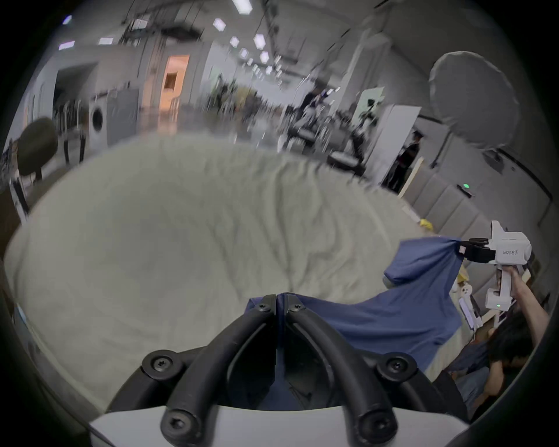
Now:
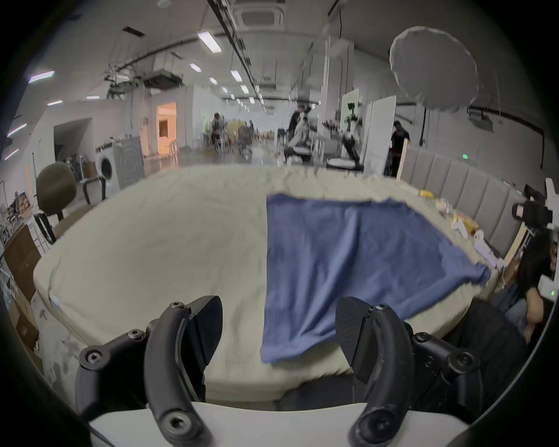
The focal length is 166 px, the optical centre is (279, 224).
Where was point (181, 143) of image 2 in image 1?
[184, 100]
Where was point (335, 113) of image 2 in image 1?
[351, 105]
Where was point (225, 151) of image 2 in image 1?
[227, 117]
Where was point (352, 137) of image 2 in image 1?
[362, 135]
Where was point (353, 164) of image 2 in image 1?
[355, 163]
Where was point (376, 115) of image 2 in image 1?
[392, 120]
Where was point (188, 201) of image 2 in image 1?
[155, 189]
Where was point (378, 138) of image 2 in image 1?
[388, 143]
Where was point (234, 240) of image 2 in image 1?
[194, 274]
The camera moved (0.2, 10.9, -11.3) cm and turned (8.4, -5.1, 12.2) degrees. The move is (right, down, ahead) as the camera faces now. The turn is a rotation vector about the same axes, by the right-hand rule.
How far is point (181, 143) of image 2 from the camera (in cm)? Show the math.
Same point in image 1: (184, 100)
Lens distortion: too large to triangulate
Estimated depth ≈ 568.3 cm
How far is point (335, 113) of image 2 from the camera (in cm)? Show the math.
Same point in image 1: (351, 105)
Lens distortion: too large to triangulate
Estimated depth ≈ 484.9 cm
